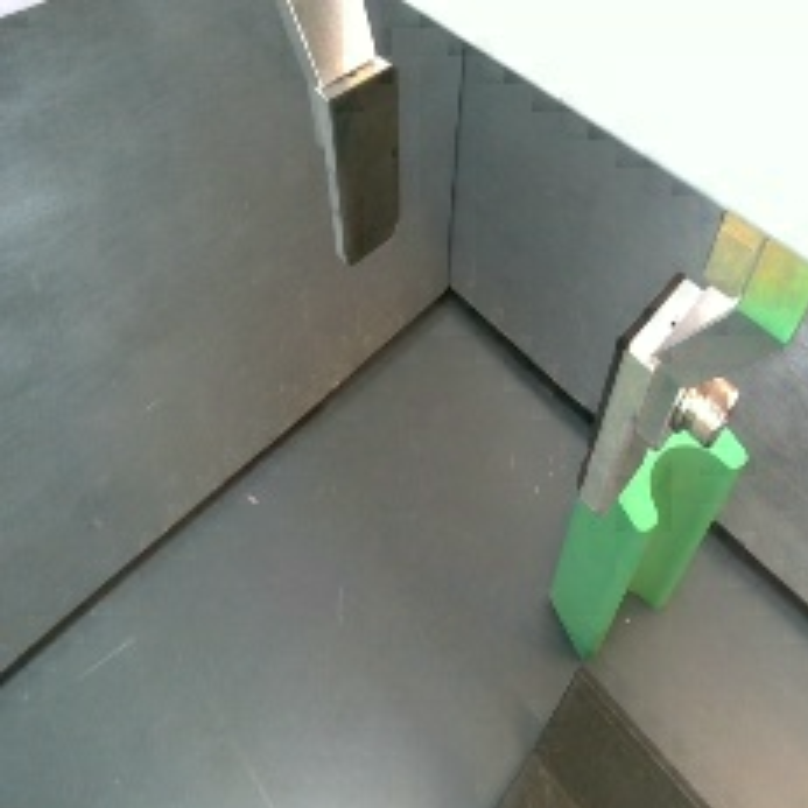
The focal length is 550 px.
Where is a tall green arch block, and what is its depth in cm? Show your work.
Pixel: (603, 564)
Opposite edges: (554, 600), (742, 467)
Size in pixels = sqrt((742 - 554)**2 + (600 - 467)**2) = 230 px
Actual size ~ 10.7 cm
Distance from the camera = focal length * actual size / size in pixels = 550 * 10.7 / 230 = 25.6 cm
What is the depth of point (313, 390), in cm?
35.5
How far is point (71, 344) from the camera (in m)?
0.29
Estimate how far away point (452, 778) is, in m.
0.26
